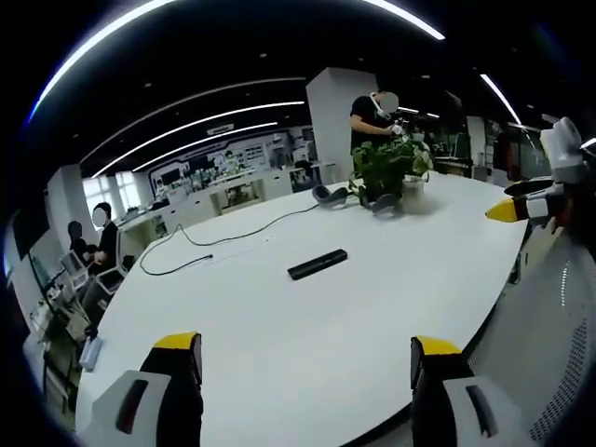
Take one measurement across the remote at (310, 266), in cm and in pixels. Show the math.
Actual size ~ 15.1 cm
Opposite edges: (290, 275), (347, 252)
Size in pixels = sqrt((347 - 290)**2 + (275 - 252)**2) = 61 px
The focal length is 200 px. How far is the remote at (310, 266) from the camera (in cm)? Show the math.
Depth = focal length * actual size / size in pixels = 200 * 15.1 / 61 = 49.5 cm
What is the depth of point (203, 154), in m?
3.609
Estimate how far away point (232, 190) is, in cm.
269.2
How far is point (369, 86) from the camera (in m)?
2.421
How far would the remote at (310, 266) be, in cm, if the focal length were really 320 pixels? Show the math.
Depth = focal length * actual size / size in pixels = 320 * 15.1 / 61 = 79.2 cm
